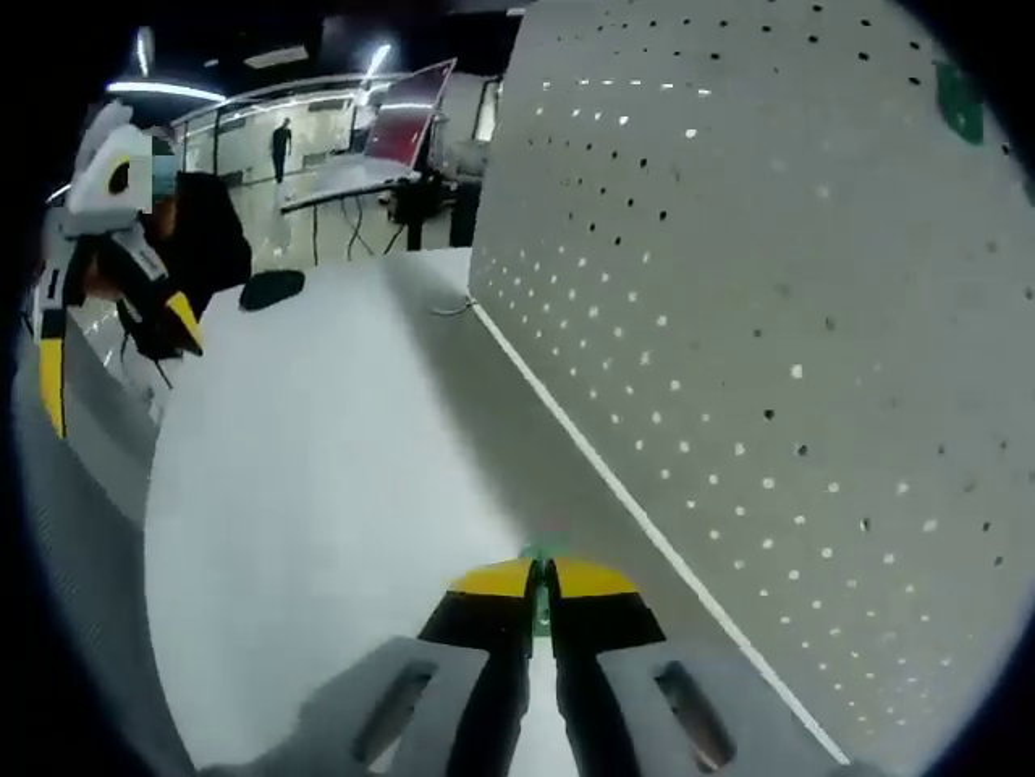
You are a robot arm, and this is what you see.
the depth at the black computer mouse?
Approx. 32.7 centimetres
